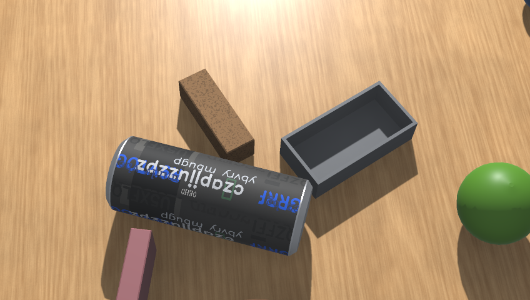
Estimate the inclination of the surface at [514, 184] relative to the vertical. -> 83 deg.
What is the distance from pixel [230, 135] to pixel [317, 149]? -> 68 millimeters.
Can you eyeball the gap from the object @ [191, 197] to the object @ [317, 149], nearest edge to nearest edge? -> 7 millimeters.
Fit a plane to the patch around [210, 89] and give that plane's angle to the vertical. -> 90 deg.
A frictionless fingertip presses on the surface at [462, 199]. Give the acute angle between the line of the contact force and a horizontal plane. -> 15 deg.
